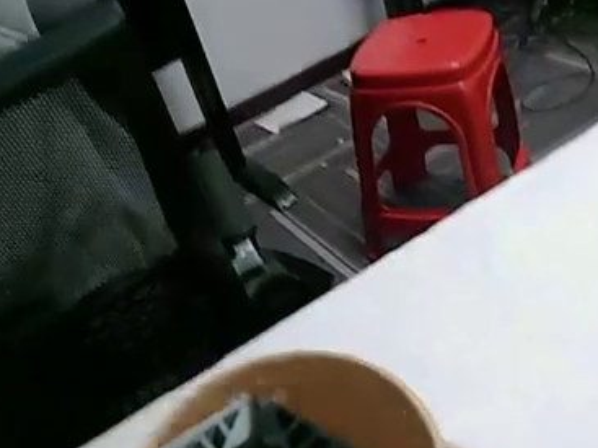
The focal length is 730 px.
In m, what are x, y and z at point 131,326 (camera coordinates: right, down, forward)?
(-0.161, 0.098, 0.699)

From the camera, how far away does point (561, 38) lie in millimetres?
2118

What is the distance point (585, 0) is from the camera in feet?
6.989

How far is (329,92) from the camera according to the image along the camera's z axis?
2.198m

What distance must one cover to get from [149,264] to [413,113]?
1032 millimetres

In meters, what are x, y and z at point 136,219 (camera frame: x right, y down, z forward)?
(-0.139, -0.004, 0.632)

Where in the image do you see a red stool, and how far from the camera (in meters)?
(435, 101), 1.352 meters

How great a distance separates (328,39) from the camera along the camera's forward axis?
2.157 metres

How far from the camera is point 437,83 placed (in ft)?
4.403

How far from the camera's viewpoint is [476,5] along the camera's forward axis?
2276 mm

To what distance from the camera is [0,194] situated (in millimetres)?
547

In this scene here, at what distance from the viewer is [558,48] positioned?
6.813 ft

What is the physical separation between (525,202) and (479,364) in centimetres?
14.6

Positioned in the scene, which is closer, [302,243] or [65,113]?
[65,113]

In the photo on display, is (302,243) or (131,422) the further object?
(302,243)

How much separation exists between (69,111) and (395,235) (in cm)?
103.2

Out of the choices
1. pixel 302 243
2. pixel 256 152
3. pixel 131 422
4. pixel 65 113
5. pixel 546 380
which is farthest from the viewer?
pixel 256 152

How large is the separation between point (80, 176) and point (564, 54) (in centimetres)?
176.1
